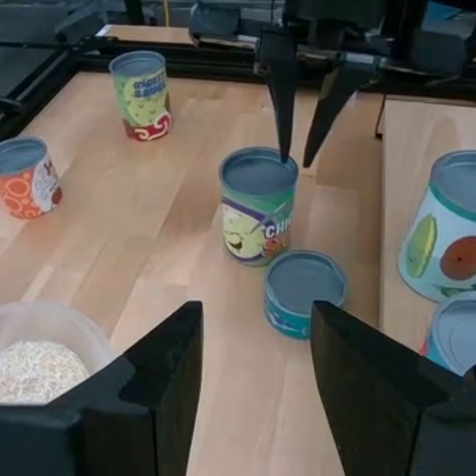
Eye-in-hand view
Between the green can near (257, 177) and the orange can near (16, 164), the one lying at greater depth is the orange can.
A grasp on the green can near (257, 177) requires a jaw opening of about 57 mm.
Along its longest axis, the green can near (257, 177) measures 101 mm.
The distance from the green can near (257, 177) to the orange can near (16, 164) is 249 mm.
